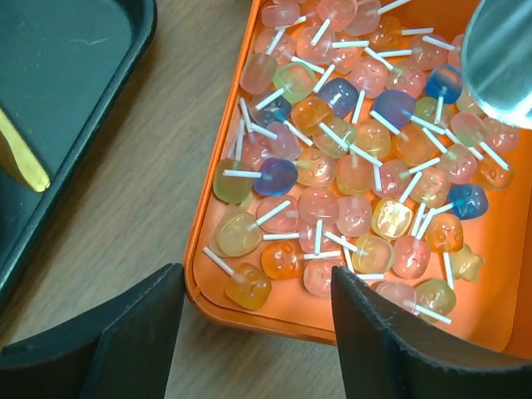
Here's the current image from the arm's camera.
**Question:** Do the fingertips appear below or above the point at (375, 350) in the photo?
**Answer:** above

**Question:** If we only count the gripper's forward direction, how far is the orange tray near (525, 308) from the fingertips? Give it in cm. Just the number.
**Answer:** 1.9

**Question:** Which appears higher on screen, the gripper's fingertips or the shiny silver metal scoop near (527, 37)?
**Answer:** the shiny silver metal scoop near (527, 37)

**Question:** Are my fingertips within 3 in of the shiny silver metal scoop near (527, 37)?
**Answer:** no

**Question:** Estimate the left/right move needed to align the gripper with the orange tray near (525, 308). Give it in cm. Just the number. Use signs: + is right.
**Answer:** +14.5

